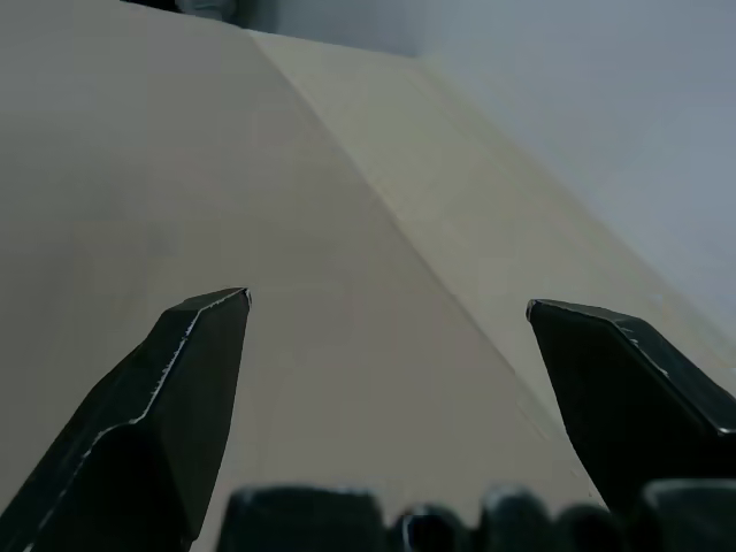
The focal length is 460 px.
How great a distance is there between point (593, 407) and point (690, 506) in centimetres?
2.9

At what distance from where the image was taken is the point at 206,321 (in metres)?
0.077

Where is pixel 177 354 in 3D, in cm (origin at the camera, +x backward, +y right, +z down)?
(-6.6, -2.7, 1.2)

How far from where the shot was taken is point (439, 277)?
0.360 m

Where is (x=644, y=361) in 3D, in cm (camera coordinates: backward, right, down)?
(-6.6, 4.1, 1.3)

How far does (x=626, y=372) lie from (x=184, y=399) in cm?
6.7

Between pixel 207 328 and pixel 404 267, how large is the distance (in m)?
0.283

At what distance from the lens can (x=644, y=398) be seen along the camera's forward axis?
0.065 metres

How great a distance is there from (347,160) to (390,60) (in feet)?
1.252

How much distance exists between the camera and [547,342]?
0.093m

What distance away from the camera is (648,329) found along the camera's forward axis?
0.073 m

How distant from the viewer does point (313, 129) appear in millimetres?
460

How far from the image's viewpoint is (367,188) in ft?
1.368

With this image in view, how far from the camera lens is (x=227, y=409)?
0.086m

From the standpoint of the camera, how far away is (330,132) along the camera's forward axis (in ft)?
1.539

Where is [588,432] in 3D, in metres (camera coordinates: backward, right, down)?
(-0.079, 0.040, 0.028)
